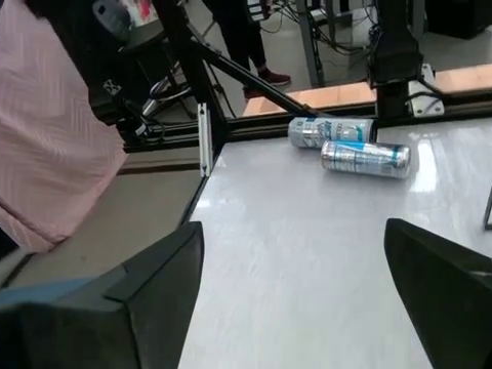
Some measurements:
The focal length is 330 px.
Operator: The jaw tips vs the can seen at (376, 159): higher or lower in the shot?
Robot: In the shot, the jaw tips appear lower than the can seen at (376, 159).
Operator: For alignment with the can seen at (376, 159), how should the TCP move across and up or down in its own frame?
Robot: To center the can seen at (376, 159) on the tool axis, the gripper moves 17.1 centimetres to the right and 8.9 centimetres down.
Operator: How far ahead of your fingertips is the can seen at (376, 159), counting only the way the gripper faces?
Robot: 40.0 centimetres.
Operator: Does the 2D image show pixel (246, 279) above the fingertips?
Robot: No.
